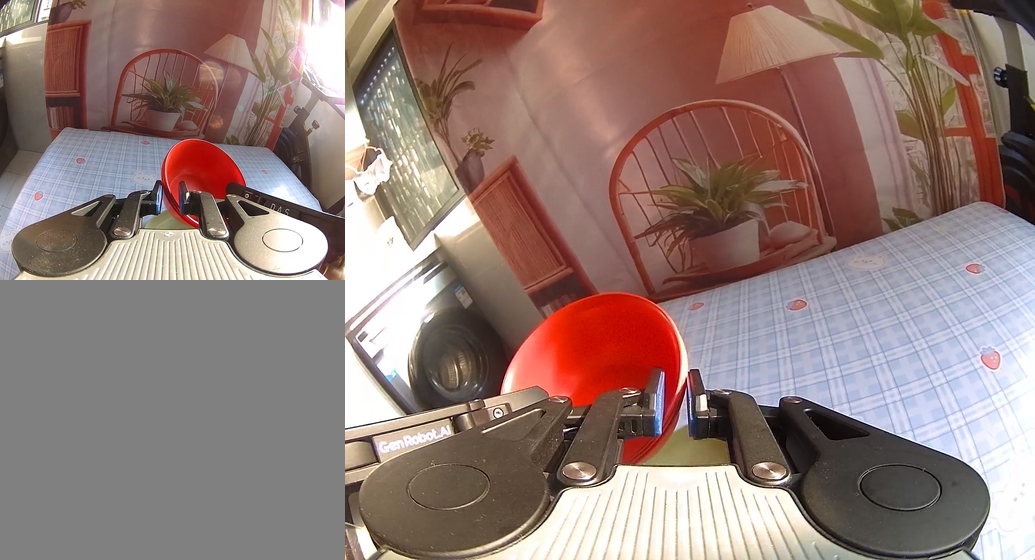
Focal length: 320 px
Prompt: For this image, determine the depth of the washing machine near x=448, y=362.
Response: 113.8 cm.

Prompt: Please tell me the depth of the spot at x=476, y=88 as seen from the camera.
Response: 50.9 cm.

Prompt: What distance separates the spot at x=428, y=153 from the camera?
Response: 123.1 cm.

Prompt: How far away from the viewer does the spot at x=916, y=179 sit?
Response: 49.4 cm.

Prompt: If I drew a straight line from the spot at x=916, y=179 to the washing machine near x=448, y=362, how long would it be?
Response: 169.9 cm.

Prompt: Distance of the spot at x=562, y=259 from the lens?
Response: 71.2 cm.

